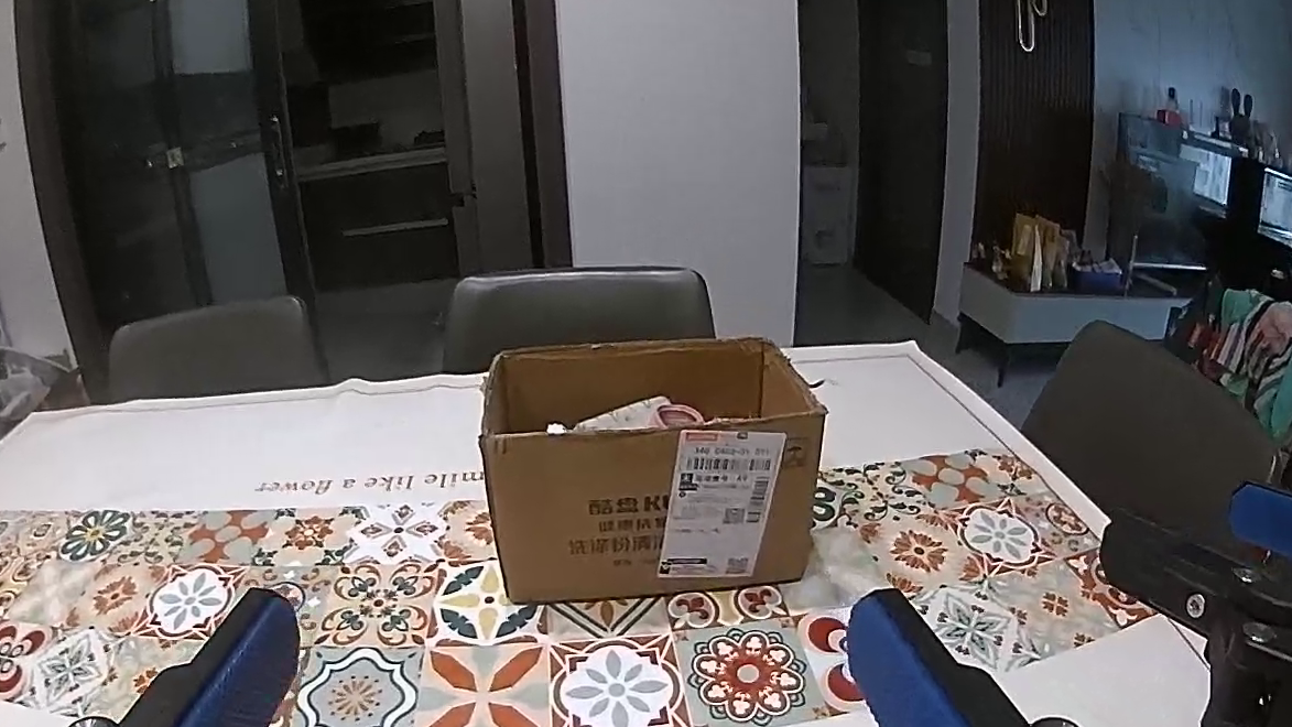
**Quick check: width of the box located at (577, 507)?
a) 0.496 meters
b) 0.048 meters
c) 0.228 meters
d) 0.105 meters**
c

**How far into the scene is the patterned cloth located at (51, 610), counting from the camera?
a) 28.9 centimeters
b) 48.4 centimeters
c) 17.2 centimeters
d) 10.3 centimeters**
b

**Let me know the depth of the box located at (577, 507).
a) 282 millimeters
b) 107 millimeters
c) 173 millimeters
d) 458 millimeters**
d

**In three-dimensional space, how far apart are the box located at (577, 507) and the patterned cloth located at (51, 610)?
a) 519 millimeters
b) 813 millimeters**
a

